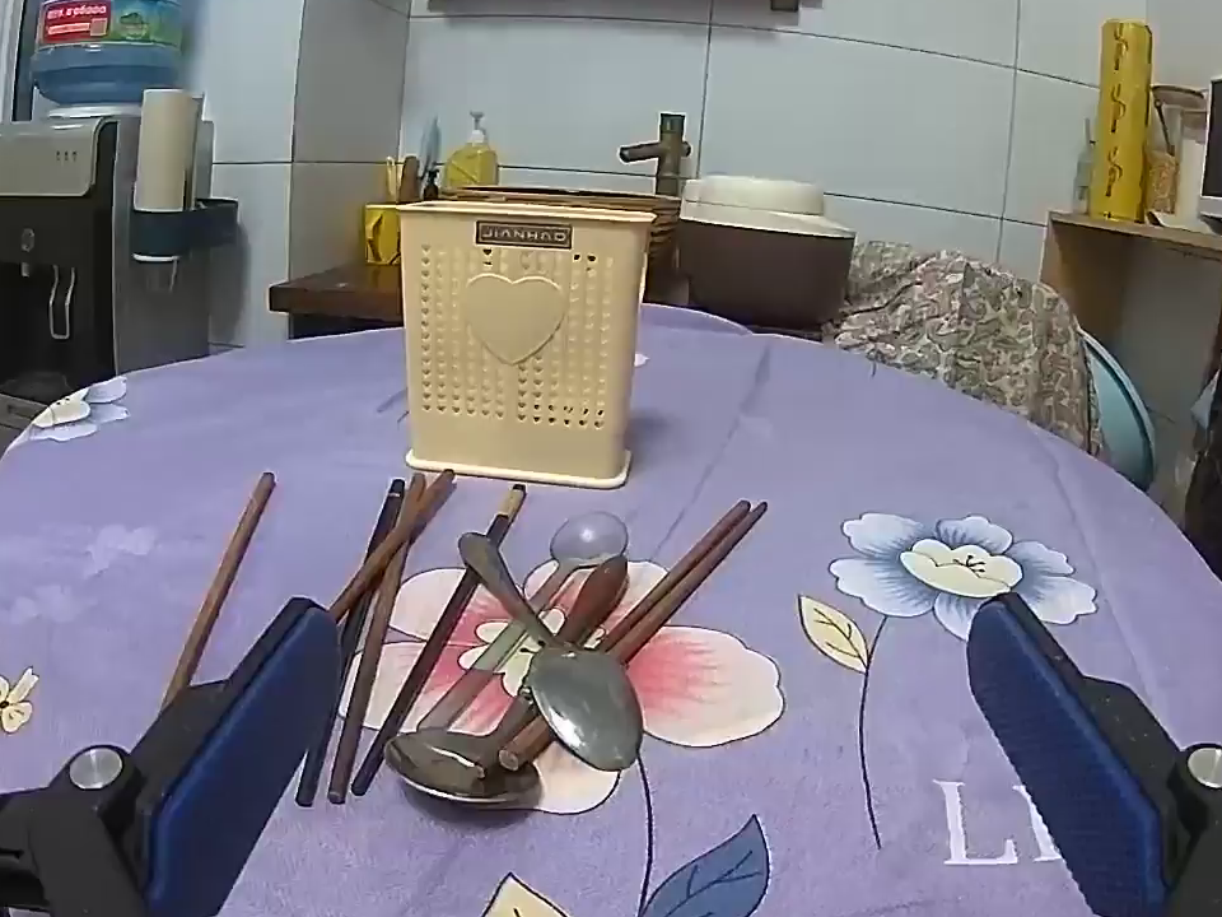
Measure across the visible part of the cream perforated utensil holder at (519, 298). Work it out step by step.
Actual span ≈ 13.1 cm
Opposite edges: (405, 328), (634, 350)
Span in pixels = √((634 − 405)² + (350 − 328)²) = 230 px
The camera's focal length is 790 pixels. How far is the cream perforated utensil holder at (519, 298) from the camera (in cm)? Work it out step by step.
Depth = focal length × actual span ÷ span in pixels = 790 × 13.1 ÷ 230 = 45.0 cm
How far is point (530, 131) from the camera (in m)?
1.422
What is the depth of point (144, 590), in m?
0.283
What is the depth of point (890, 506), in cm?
44.7
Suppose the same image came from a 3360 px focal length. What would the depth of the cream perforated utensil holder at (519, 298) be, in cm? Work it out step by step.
Depth = focal length × actual span ÷ span in pixels = 3360 × 13.1 ÷ 230 = 191.4 cm
